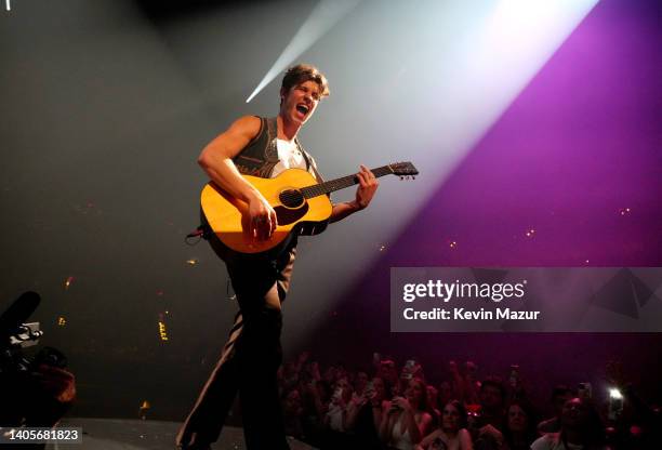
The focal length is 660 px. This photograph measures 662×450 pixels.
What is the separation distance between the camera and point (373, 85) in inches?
195

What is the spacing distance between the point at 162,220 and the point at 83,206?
2.03 ft

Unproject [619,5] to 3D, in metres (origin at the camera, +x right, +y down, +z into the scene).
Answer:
(2.09, -1.59, 4.79)

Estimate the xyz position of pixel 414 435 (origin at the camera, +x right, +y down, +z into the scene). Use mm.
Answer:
(495, 1243, 3904)

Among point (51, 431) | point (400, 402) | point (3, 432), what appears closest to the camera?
point (3, 432)

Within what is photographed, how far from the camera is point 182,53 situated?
17.0 ft

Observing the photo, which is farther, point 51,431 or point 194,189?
point 194,189

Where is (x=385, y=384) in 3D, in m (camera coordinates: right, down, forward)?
(0.36, 1.04, 4.32)

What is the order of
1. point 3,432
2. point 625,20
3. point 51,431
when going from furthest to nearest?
point 625,20 → point 51,431 → point 3,432

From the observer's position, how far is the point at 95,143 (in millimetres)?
5277

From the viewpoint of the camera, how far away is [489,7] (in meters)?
4.90

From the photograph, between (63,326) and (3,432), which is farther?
(63,326)

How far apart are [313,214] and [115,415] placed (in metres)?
2.35

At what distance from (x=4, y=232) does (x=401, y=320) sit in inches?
126

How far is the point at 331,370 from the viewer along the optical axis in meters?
4.82

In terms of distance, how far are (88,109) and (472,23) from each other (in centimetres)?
303

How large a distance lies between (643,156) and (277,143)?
2.69 metres

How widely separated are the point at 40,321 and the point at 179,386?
1297 mm

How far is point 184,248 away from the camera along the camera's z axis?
5336mm

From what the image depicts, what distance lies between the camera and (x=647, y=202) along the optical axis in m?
4.63

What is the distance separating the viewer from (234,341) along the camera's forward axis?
299cm

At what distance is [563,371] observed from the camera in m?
4.54

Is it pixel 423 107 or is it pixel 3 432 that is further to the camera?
pixel 423 107
